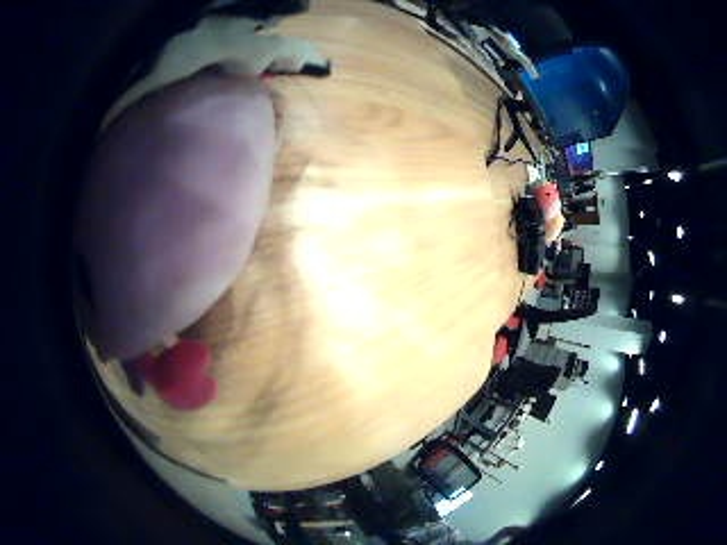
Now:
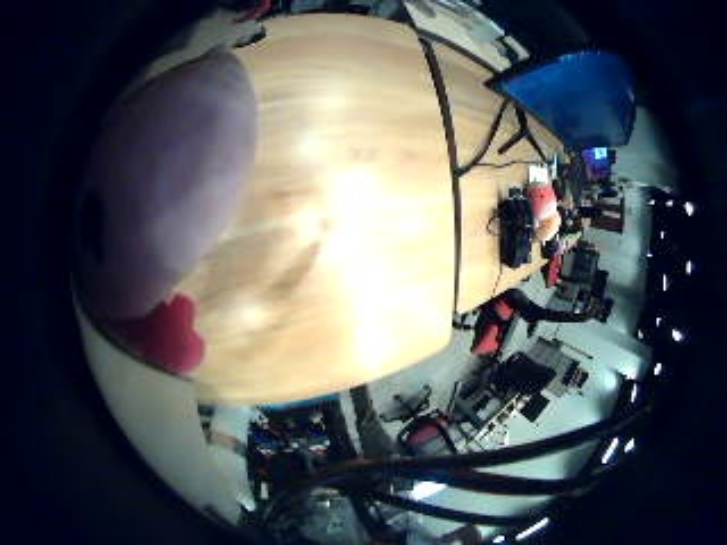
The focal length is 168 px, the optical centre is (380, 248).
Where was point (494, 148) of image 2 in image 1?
[502, 145]
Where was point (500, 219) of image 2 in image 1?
[517, 221]
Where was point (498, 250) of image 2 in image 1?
[517, 255]
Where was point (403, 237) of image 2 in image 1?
[451, 248]
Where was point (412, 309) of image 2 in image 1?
[460, 353]
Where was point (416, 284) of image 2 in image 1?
[466, 318]
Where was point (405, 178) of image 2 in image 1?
[445, 158]
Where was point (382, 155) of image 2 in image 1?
[414, 121]
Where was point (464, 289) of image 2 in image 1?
[494, 307]
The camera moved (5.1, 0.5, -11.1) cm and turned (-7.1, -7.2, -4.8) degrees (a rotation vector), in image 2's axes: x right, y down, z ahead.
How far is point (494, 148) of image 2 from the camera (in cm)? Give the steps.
In image 1: (502, 145)
Lens distortion: too large to triangulate
Depth ≈ 35.7 cm
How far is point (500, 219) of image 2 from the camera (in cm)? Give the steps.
In image 1: (517, 221)
Lens distortion: too large to triangulate
Depth ≈ 39.5 cm
